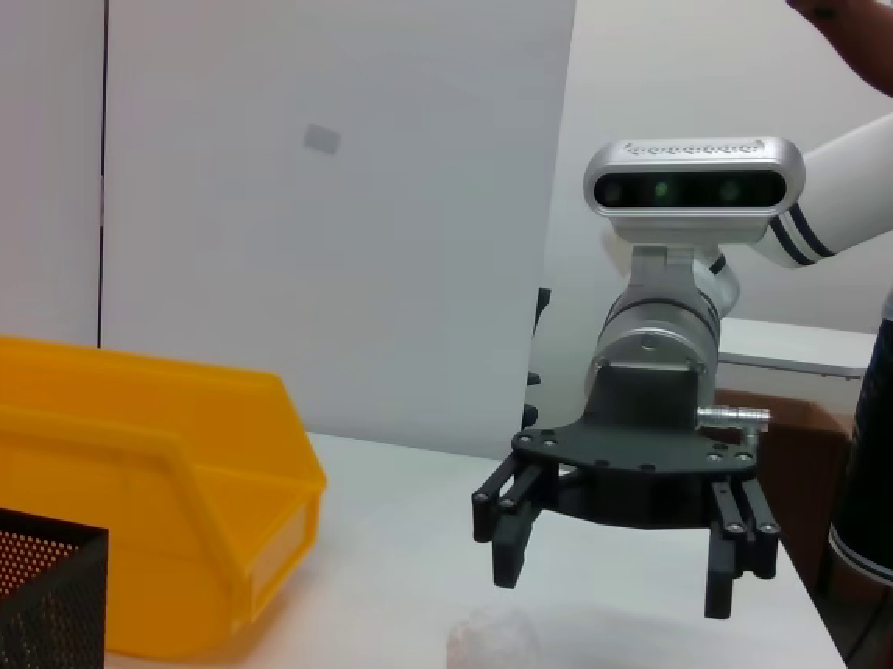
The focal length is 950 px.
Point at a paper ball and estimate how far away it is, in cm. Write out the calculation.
Pixel: (493, 655)
Edges: (448, 658), (536, 658)
Size in pixels = 536 − 448 = 88 px
Real size ≈ 4.4 cm
Distance = focal length × real size ÷ size in pixels = 950 × 4.4 ÷ 88 = 47.5 cm
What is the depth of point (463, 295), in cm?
85.7
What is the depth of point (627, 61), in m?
2.288
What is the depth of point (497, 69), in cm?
80.4
